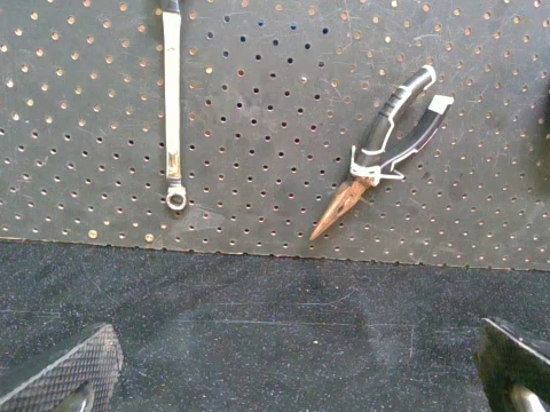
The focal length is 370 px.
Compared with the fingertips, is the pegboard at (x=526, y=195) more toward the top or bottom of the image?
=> top
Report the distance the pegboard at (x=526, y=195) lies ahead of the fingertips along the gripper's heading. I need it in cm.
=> 26.9 cm
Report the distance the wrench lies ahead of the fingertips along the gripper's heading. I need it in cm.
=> 23.8 cm
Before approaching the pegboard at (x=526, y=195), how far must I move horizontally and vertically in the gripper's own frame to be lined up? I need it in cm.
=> 22.9 cm to the right / 7.7 cm down
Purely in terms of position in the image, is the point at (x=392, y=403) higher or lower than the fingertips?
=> lower
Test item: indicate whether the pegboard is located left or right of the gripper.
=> right
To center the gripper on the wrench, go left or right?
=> left
